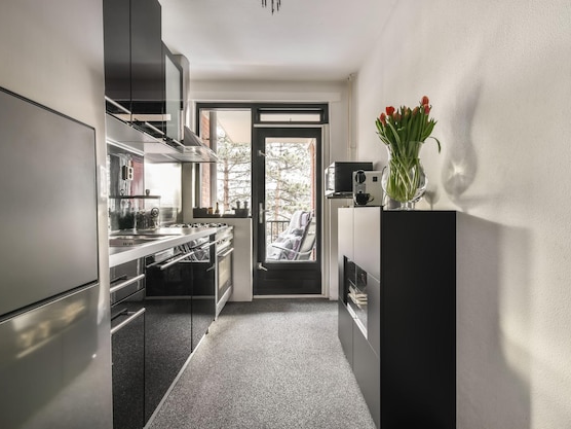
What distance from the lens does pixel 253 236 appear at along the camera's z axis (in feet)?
13.2

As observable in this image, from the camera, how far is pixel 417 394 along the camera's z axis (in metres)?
1.41

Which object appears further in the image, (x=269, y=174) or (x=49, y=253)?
(x=269, y=174)

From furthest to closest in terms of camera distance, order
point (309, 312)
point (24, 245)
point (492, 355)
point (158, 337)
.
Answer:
1. point (309, 312)
2. point (158, 337)
3. point (492, 355)
4. point (24, 245)

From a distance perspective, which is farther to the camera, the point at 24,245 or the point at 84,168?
the point at 84,168

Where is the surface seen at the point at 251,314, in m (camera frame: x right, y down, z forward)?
(-0.37, 1.08, 3.41)

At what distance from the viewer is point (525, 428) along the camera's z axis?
1035mm

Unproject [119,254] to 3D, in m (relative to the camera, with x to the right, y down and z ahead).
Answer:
(-0.67, 0.16, 1.28)

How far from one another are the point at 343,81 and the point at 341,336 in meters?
2.97

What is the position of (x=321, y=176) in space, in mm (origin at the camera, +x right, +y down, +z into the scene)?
(471, -488, 4009)

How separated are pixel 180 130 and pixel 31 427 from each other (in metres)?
2.19

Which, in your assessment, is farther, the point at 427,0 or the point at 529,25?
the point at 427,0

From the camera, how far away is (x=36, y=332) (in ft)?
2.78

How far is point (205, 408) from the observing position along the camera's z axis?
1.79 metres

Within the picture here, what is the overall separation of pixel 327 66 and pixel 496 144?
2675mm

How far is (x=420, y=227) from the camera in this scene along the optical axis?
55.9 inches

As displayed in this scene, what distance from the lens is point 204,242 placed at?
8.50ft

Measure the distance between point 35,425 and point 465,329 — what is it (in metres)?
1.58

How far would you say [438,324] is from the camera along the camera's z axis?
1.44m

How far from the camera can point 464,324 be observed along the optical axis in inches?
55.2

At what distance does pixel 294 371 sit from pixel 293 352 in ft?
0.97

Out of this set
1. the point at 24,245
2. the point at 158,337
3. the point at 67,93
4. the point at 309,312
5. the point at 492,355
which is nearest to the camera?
the point at 24,245

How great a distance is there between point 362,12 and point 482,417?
2.74 metres
